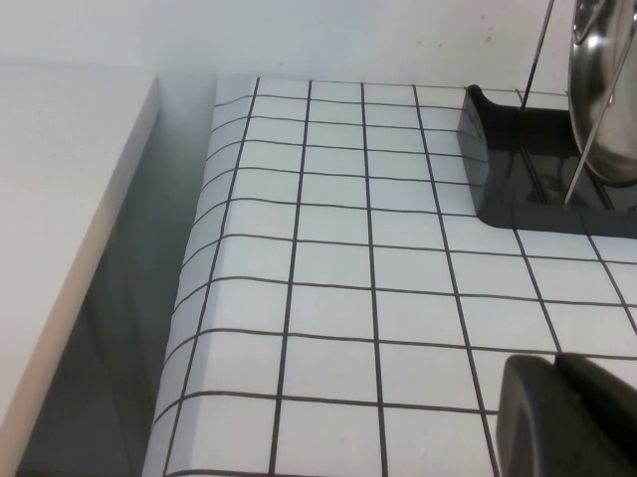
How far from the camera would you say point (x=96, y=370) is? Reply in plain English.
Roughly 0.742 meters from the viewpoint.

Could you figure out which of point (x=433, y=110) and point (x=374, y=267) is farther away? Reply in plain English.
I'd go with point (x=433, y=110).

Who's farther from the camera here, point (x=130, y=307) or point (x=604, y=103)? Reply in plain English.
Point (x=130, y=307).

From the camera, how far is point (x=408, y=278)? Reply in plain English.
It's roughly 0.370 meters from the lens.

